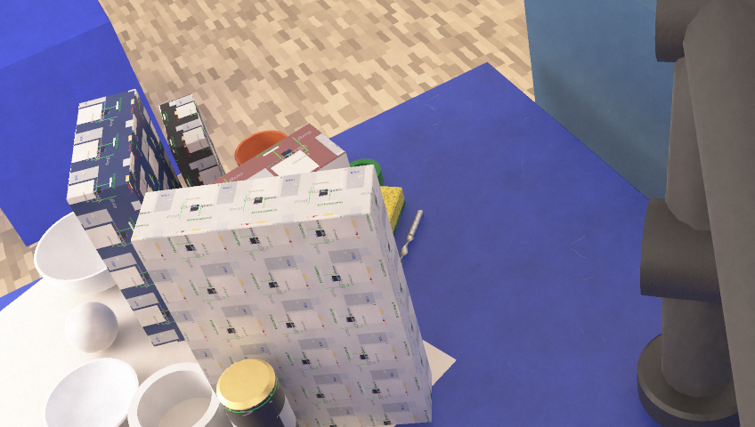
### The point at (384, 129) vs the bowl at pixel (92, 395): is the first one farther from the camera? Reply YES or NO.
YES

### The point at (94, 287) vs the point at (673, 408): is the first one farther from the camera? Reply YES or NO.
YES

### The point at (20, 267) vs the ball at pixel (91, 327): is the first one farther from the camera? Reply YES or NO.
YES

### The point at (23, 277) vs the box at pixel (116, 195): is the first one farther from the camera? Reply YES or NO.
YES

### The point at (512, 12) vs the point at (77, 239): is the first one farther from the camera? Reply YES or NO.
YES

